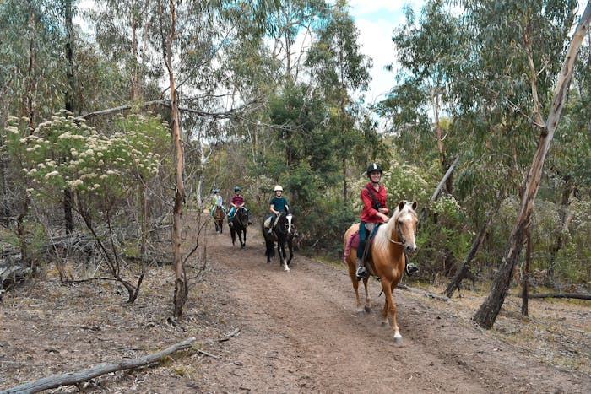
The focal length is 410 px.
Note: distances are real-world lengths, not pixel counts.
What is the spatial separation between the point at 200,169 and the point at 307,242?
8898 mm

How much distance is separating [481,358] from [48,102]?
10.1 meters

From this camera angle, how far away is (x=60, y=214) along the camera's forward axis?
9.54m

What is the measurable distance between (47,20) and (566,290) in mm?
20450

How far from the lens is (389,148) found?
20.1 m

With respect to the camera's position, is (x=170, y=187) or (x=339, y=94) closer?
(x=170, y=187)

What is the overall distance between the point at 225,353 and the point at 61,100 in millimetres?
8013

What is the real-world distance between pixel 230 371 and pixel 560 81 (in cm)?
762

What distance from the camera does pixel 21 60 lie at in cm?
942

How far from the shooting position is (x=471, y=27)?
11547 mm

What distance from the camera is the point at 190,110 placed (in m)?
7.19

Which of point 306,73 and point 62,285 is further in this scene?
point 306,73

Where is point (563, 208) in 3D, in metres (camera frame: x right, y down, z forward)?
(11.55, 0.51, 17.75)

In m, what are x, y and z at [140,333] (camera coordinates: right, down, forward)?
(-2.18, 1.92, 5.79)

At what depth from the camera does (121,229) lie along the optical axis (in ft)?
29.4

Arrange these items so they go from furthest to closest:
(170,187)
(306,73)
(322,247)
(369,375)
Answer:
(306,73) > (322,247) > (170,187) > (369,375)

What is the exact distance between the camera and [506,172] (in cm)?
1229

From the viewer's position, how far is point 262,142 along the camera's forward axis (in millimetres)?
30719

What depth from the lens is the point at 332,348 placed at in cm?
608

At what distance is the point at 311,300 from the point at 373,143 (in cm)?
1157

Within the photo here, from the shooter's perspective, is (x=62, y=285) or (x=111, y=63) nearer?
(x=62, y=285)

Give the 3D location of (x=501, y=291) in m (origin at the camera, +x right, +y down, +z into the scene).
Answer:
(3.96, 1.82, 7.93)

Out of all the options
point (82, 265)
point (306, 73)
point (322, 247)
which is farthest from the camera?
point (306, 73)
